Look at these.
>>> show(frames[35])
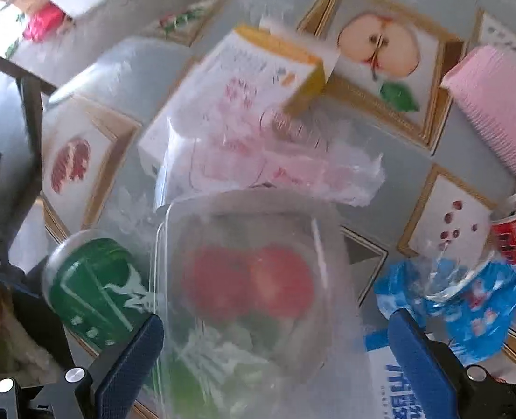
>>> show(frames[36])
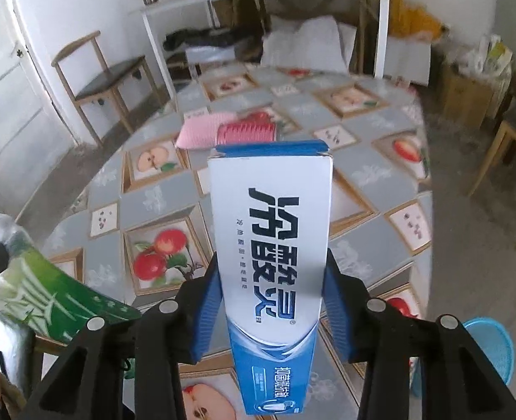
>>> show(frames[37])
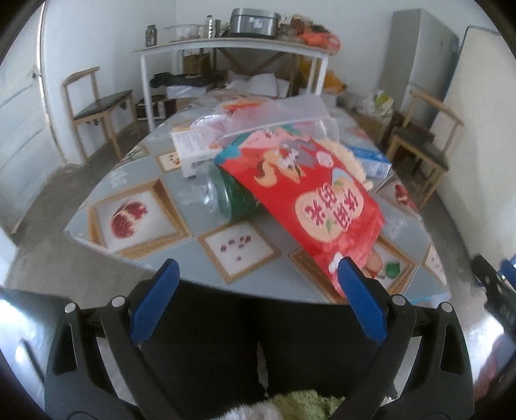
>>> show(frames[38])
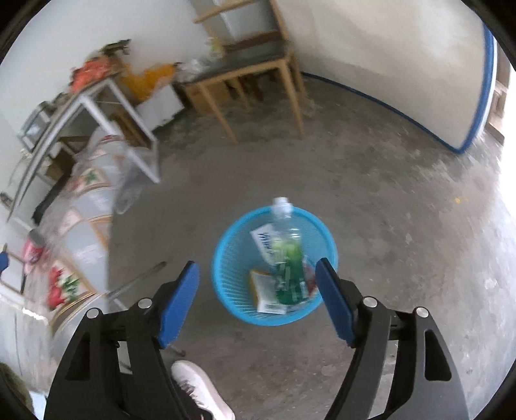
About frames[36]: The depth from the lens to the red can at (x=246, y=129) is 35.5 centimetres.
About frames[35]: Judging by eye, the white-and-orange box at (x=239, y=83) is 17.4 centimetres from the camera.
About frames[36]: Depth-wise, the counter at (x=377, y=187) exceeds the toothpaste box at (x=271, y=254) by 23.0 centimetres.
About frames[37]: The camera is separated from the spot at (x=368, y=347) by 17.2 centimetres.
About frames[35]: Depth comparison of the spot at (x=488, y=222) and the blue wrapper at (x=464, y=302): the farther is the spot at (x=488, y=222).
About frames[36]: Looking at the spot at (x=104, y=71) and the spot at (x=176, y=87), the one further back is the spot at (x=176, y=87).
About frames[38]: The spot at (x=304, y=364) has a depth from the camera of 40.9 centimetres.
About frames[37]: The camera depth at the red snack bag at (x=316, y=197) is 19.7 centimetres.
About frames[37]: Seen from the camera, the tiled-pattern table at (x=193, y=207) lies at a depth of 25.3 centimetres.
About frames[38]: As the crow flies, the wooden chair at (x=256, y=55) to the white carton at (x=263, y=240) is 69.5 centimetres.
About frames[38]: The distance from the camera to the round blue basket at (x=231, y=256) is 45.1 centimetres.
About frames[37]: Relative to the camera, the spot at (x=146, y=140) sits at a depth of 37.4 centimetres.
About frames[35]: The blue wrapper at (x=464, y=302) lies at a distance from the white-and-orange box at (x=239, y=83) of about 18.3 centimetres.
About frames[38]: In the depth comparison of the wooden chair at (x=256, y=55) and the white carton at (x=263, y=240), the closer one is the white carton.
